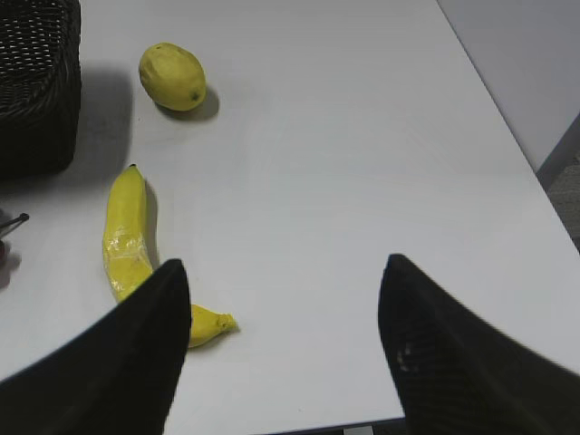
how far the banana at (128,239) from the spot at pixel (14,362)
Answer in cm.
=> 11.7 cm.
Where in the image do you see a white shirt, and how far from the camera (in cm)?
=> This image doesn't seem to have a white shirt in it.
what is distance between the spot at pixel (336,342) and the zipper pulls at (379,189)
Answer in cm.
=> I don't see the zipper pulls anywhere in the frame.
